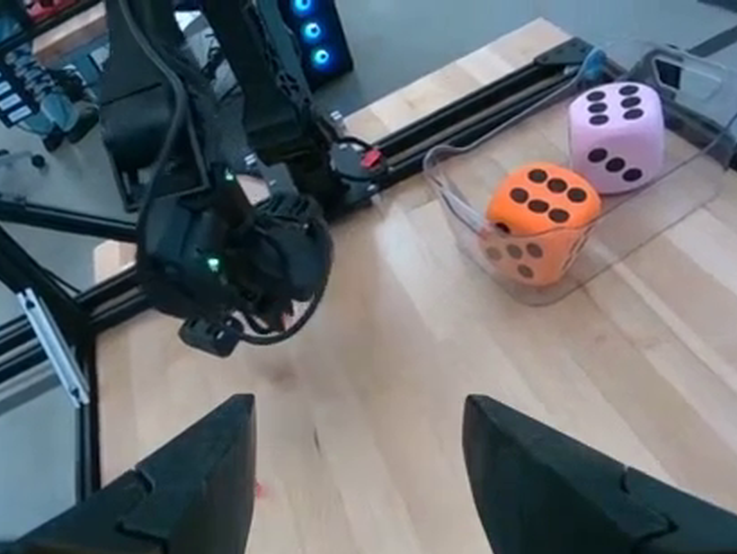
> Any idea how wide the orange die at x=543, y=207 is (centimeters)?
About 8.5 cm.
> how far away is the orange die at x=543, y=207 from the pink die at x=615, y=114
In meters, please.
About 0.144 m.
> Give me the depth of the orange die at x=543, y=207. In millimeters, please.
About 509 mm.
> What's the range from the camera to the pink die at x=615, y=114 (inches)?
About 22.0 in.
